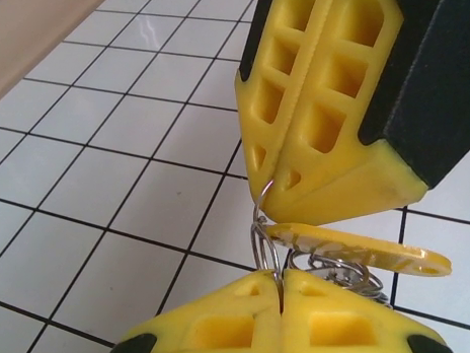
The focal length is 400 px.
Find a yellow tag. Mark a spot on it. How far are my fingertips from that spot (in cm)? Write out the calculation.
Where the fingertips would meet: at (278, 291), depth ≈ 9.4 cm
Yellow tag: at (347, 246), depth ≈ 9.7 cm
Ahead = object depth - fingertip depth = 9.7 - 9.4 = 0.3 cm
Right of the fingertips ≈ 1.7 cm
Down from the fingertips ≈ -1.0 cm
Total distance = √(ahead² + right² + down²) = √(0.3² + 1.7² + (-1.0)²) = 2.0 cm
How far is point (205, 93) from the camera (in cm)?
55.9
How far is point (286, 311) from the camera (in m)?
0.071
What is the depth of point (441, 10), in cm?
7.4
